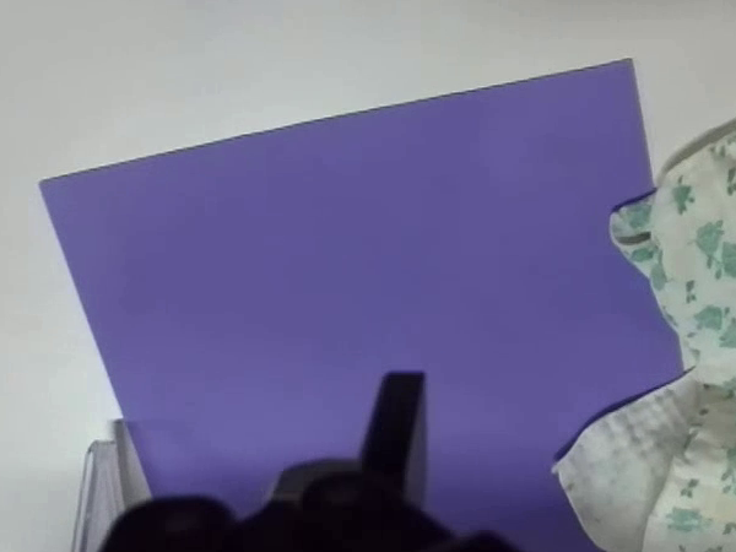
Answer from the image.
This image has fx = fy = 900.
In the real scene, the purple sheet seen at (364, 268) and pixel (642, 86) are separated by 14.2 cm, point to point.
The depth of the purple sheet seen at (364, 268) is 40.2 cm.
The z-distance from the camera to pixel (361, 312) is 40.9 cm.
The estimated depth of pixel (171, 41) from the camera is 38.8 cm.
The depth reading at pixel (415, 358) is 41.1 cm.
